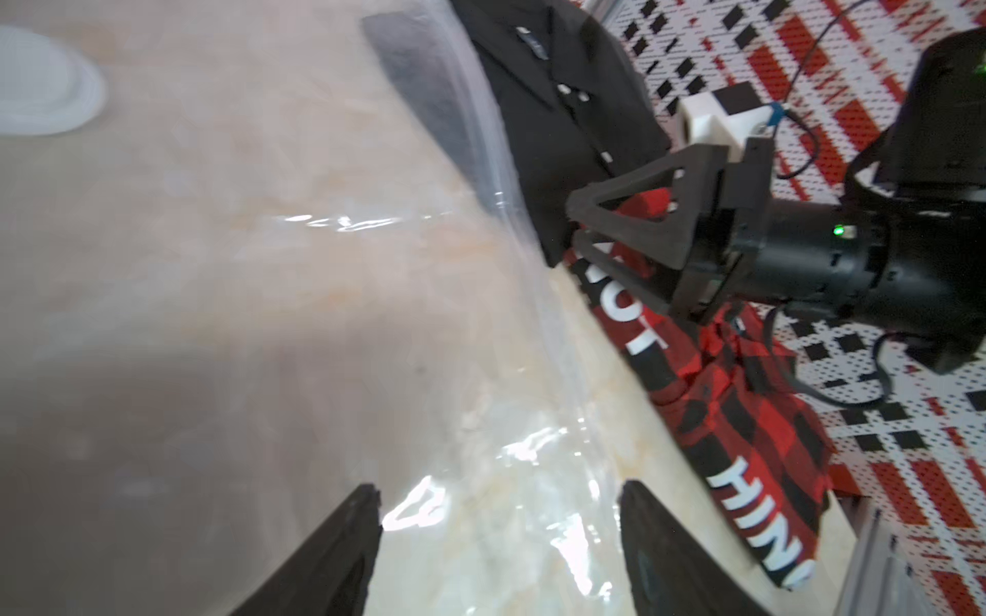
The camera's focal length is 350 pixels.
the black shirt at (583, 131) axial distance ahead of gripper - 0.31 meters
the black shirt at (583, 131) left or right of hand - right
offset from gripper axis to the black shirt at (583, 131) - right: 0.08 meters; up: 0.08 meters
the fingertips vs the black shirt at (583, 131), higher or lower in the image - lower
